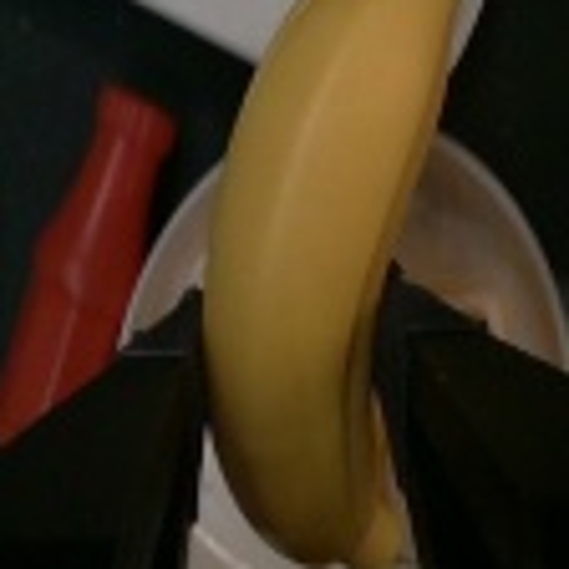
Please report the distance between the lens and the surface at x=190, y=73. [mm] About 262 millimetres.
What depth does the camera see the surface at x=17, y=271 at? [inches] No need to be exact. About 10 inches.
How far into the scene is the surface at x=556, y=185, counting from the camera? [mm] About 264 millimetres.
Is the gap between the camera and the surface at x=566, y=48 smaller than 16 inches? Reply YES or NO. YES.
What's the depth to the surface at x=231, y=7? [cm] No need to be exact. About 22 centimetres.
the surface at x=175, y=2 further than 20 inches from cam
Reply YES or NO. NO.
